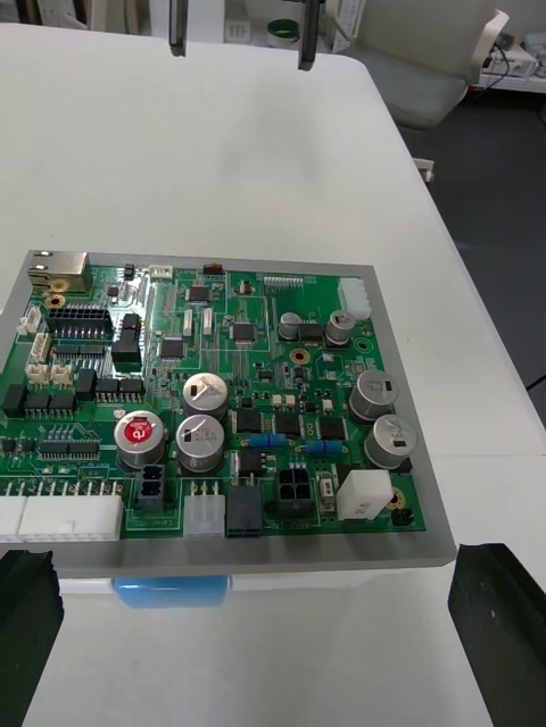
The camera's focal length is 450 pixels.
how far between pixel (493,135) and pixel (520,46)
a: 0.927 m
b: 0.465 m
a
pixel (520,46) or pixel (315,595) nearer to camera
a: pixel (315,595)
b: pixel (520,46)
a
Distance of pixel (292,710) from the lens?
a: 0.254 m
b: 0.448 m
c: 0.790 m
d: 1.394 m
a
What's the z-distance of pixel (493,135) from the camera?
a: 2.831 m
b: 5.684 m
a
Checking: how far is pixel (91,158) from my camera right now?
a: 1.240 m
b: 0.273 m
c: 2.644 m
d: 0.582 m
d
